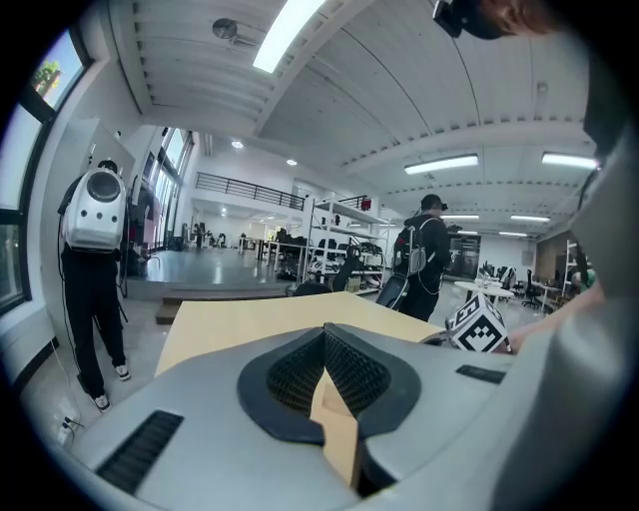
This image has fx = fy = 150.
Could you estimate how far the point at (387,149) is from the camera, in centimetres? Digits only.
208.0
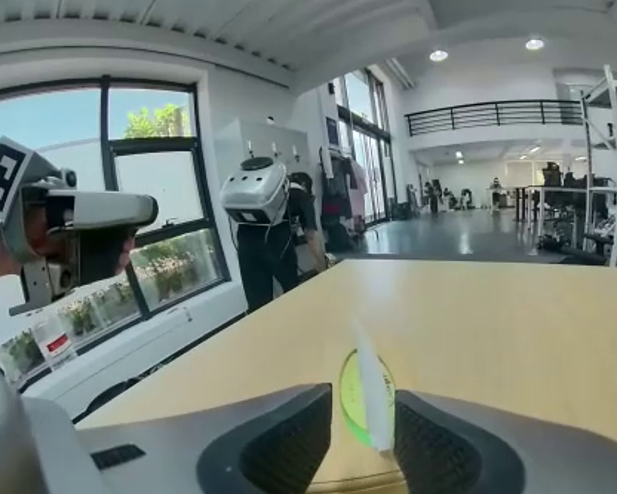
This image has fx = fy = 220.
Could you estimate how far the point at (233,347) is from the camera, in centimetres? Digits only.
41.3
